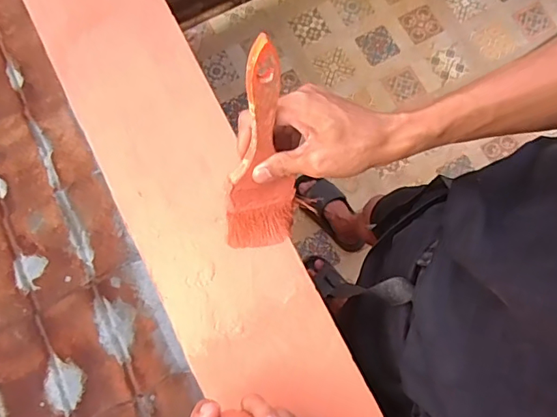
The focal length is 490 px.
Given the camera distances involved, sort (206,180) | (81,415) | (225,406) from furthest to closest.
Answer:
(81,415) → (206,180) → (225,406)

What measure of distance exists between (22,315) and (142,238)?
4.501ft

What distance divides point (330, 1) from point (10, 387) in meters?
1.579

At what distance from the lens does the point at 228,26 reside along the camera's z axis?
159.5cm

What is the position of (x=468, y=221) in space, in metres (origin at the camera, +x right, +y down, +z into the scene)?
(0.153, 0.010, 0.395)

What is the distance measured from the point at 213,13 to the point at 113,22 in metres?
1.096

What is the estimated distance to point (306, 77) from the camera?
62.50 inches

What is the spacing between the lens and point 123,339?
1559 millimetres

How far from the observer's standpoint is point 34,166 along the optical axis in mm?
1834

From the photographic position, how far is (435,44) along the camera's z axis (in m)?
1.565

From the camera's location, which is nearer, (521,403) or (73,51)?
(521,403)

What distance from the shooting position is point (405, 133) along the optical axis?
388 millimetres

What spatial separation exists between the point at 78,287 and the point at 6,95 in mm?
854

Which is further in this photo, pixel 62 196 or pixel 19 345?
pixel 62 196

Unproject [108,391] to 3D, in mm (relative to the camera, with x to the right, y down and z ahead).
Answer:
(-516, 558, 1501)

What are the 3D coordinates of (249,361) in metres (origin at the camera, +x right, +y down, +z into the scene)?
(-0.026, 0.137, 0.443)

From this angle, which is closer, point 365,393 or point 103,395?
point 365,393

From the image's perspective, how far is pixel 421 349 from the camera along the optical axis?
0.393 meters

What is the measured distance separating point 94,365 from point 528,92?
1.501 m

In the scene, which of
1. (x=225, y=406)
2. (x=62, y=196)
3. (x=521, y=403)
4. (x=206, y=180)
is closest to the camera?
(x=521, y=403)

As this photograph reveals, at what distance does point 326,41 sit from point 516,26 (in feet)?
2.071

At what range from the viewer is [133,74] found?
512 millimetres

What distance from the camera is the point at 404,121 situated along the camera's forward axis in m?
0.389
